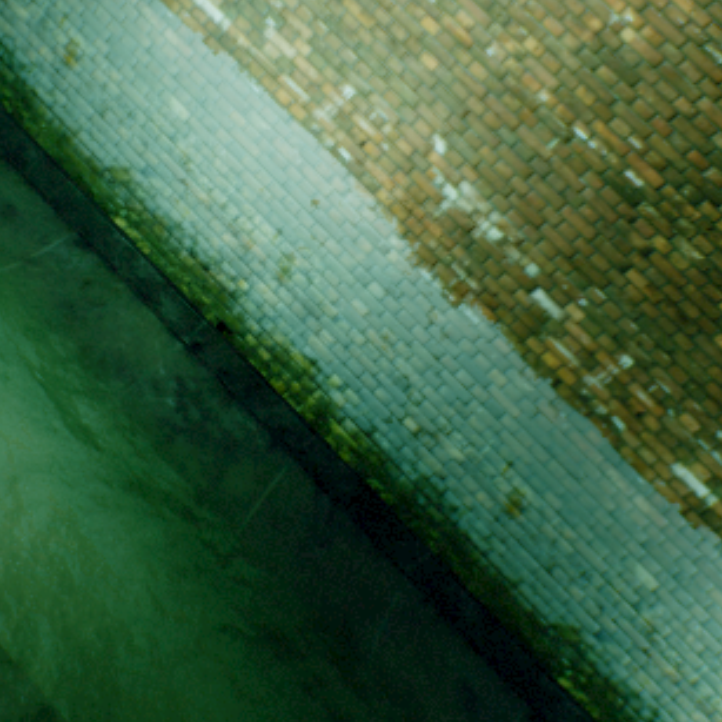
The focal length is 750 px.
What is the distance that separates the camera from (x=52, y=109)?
5.74 m

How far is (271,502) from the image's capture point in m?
5.76

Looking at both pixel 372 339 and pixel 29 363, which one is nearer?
pixel 29 363

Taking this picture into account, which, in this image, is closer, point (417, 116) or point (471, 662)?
point (417, 116)

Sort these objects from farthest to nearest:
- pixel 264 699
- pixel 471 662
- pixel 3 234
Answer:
pixel 471 662
pixel 3 234
pixel 264 699

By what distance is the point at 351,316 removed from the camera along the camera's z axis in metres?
5.95

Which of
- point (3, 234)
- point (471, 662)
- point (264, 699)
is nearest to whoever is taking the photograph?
point (264, 699)

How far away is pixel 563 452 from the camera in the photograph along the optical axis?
19.8ft

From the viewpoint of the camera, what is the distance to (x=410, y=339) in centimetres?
595

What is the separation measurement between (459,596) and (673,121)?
3794 mm

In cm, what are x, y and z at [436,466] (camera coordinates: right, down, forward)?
(54, 77, 618)

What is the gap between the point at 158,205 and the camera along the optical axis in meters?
5.86

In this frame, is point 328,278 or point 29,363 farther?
point 328,278

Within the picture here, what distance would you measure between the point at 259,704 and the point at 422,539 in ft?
6.94

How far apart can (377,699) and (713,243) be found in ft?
12.2

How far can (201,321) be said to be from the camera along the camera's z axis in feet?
19.5

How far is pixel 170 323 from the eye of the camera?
599cm

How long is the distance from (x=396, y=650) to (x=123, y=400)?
104 inches

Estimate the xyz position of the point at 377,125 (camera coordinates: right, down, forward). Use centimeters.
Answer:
(11, -179, 553)

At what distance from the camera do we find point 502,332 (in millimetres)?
5859

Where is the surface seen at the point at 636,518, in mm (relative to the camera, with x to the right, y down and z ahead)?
(1968, 1091, 6117)

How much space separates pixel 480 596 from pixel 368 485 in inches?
47.5

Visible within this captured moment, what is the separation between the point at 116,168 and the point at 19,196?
0.80 metres
